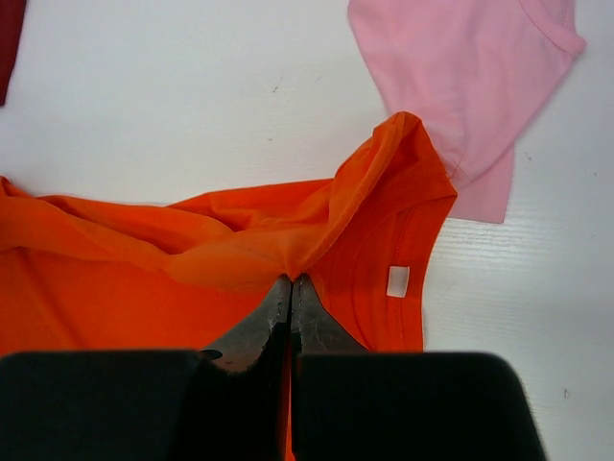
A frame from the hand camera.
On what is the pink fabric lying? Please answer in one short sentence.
The pink fabric is lying on a white surface.
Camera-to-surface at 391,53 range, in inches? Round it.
~13 in
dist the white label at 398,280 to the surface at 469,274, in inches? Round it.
~2 in
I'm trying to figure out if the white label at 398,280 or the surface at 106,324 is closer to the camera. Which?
the white label at 398,280
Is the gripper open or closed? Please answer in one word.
Closed
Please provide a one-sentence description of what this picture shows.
A dark gripper is positioned at a piece of bright orange fabric on a white surface, with pink fabric nearby and a dark red item at the upper left edge.
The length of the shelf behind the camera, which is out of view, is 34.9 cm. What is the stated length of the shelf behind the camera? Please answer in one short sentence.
The stated length of the shelf is 34.9 cm.
